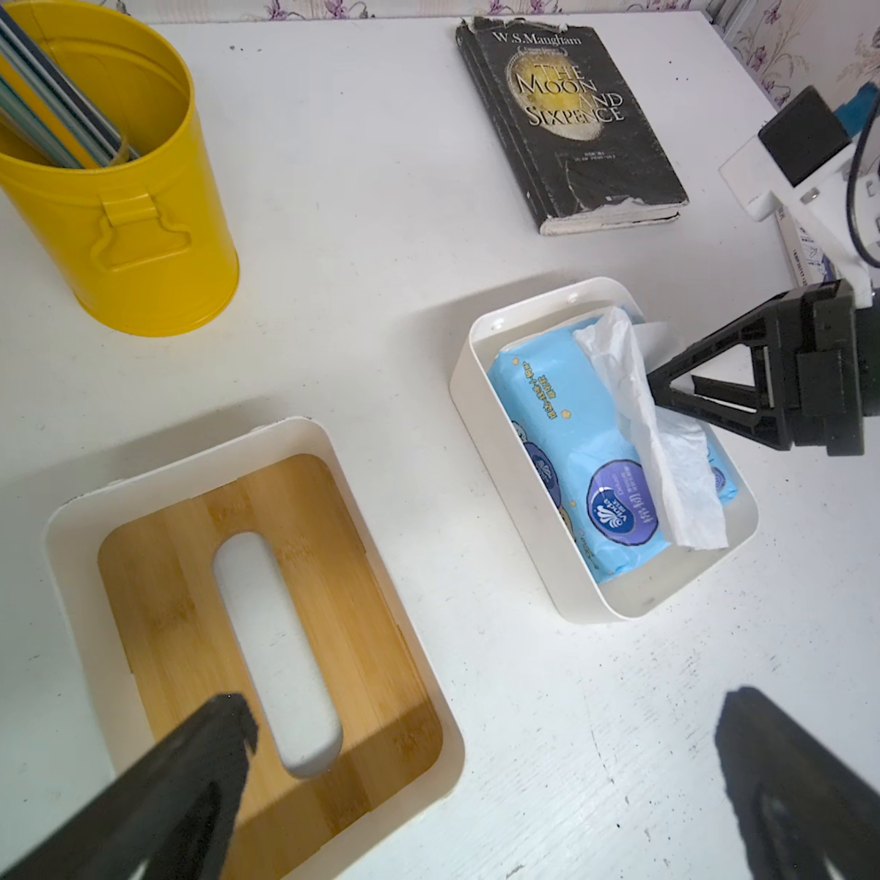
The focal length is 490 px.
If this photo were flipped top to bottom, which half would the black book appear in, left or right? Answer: right
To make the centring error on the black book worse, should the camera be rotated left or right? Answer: left
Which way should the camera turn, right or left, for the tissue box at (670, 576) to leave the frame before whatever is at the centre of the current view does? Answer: left
